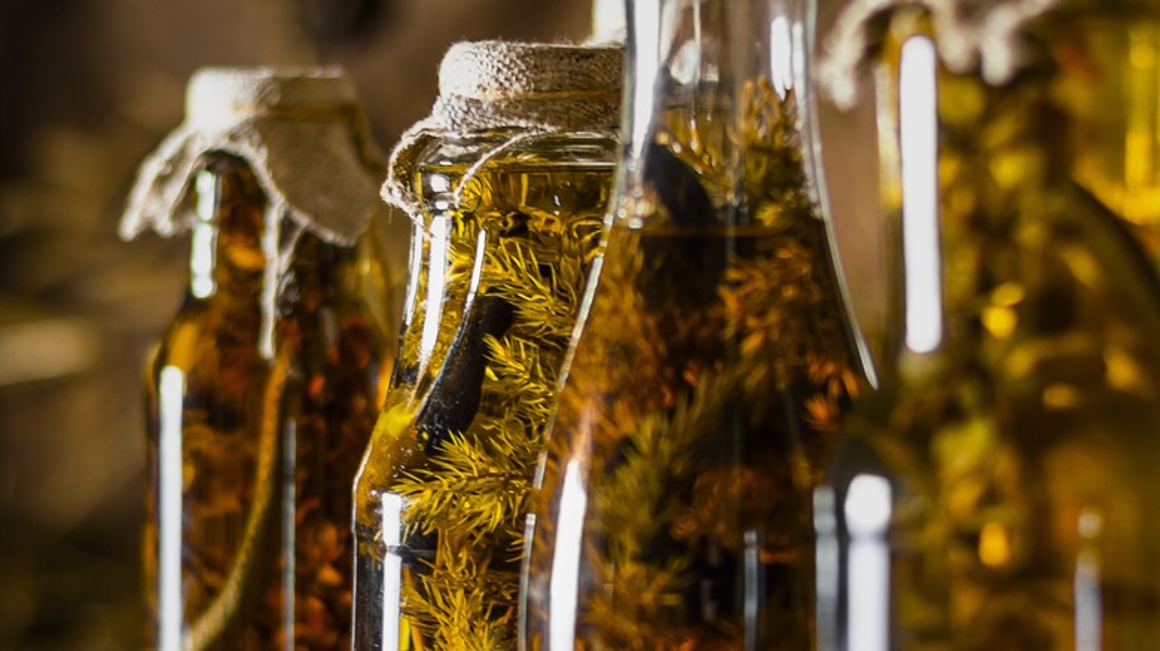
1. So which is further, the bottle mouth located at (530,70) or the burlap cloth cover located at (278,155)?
burlap cloth cover
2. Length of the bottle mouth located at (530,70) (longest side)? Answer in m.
0.038
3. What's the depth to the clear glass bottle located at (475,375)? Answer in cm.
44.9
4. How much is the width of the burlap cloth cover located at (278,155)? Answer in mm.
64
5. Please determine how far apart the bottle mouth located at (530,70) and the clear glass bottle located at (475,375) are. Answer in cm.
6.5
